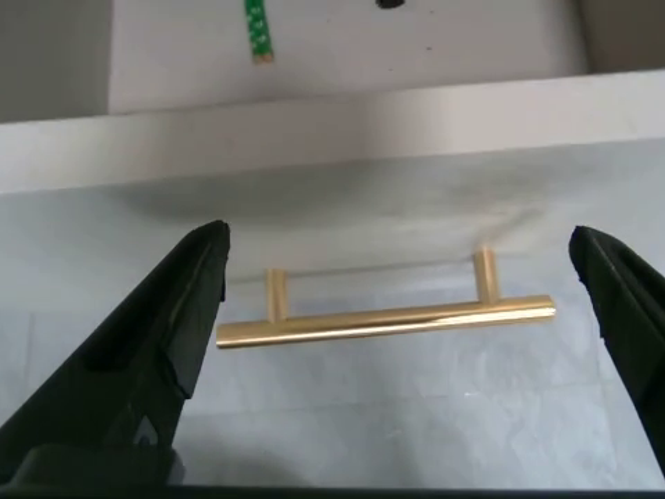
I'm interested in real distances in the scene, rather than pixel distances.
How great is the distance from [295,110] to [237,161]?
1.9 centimetres

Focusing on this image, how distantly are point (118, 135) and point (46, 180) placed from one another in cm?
2.0

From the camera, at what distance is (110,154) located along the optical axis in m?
0.110

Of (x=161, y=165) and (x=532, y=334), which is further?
(x=532, y=334)

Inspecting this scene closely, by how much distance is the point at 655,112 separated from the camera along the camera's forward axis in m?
0.103

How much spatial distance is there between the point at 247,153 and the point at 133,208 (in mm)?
37

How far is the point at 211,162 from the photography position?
0.350 ft

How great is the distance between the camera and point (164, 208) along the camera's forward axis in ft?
0.404

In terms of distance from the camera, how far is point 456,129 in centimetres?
10.4

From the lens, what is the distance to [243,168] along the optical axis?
10.6 cm

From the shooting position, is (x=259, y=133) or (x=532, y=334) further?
(x=532, y=334)

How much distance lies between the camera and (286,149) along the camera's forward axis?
0.352 feet

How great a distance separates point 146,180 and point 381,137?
0.055m

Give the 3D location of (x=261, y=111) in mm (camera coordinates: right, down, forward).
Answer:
(-17, -33, 111)

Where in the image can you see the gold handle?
[385, 319]

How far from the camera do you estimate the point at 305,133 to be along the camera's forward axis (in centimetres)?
10.8

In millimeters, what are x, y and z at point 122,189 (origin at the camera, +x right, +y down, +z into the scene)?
(-49, -14, 111)
